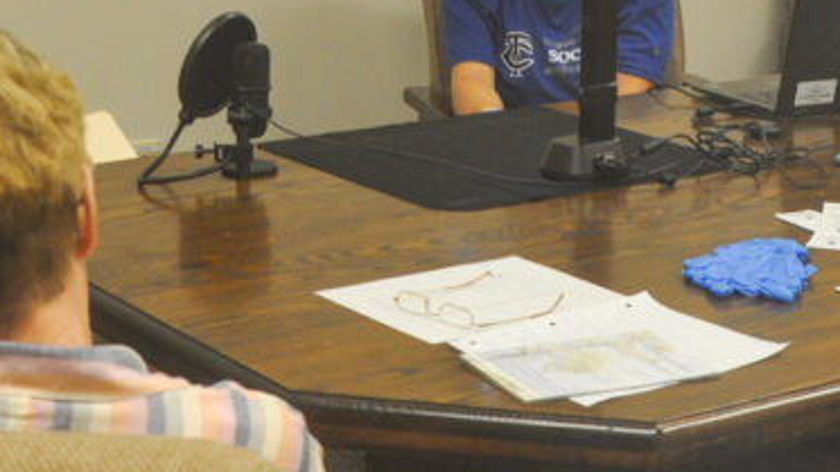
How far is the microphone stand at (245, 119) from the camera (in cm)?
234.0
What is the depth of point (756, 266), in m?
1.879
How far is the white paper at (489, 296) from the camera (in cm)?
180.1
